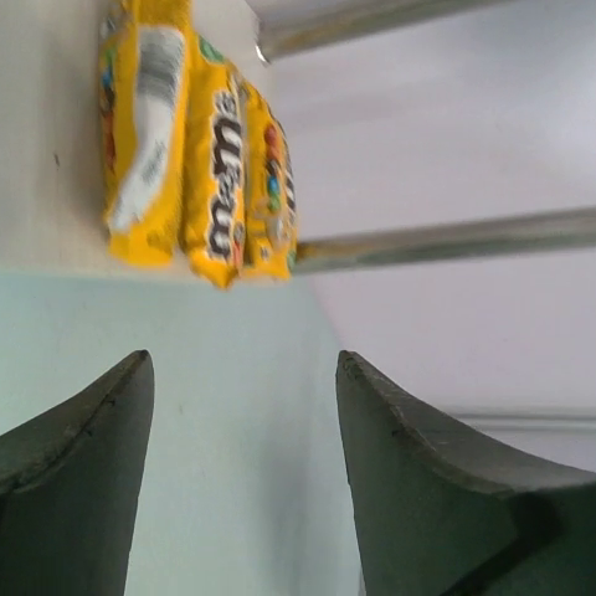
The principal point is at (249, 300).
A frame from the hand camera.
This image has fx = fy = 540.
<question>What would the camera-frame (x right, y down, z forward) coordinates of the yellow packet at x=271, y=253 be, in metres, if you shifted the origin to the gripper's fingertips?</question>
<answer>[0.014, -0.045, 0.170]</answer>
